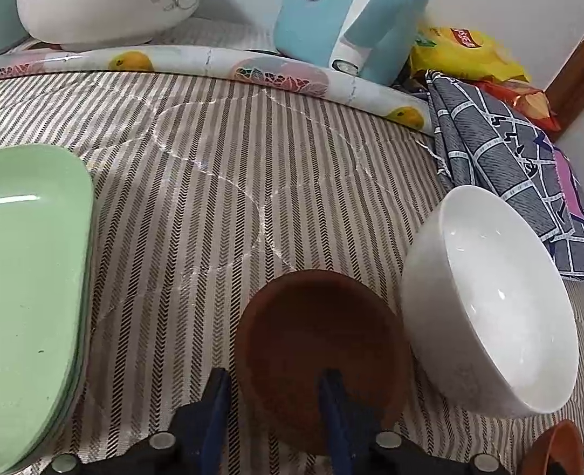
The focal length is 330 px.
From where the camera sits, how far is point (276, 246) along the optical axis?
17.0cm

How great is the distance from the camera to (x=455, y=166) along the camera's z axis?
253 mm

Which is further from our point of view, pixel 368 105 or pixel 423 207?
pixel 368 105

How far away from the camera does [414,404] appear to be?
141 mm

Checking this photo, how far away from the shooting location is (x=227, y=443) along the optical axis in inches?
4.19

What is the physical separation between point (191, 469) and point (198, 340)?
7.2cm

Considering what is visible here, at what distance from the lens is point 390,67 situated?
29.8 cm

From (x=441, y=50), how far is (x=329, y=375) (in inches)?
15.35

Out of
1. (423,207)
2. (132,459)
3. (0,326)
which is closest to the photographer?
(132,459)

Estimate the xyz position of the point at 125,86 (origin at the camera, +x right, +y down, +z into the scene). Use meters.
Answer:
(-0.127, -0.125, 0.219)

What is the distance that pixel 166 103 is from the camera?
0.709 feet

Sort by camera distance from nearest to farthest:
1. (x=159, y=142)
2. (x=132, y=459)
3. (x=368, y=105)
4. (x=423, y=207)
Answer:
(x=132, y=459) → (x=159, y=142) → (x=423, y=207) → (x=368, y=105)

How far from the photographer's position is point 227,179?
188 millimetres

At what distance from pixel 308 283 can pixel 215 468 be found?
7.8cm

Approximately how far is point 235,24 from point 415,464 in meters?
0.459

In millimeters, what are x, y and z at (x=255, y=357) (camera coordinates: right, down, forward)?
(-13, 42, 111)

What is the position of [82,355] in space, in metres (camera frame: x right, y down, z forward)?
(-0.060, 0.031, 0.076)

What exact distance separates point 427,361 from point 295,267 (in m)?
0.078

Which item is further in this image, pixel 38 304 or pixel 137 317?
pixel 137 317

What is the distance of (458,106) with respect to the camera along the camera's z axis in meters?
0.248

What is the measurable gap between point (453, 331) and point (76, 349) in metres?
0.124

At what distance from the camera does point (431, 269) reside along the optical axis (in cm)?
12.2

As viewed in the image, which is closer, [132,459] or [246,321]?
[132,459]
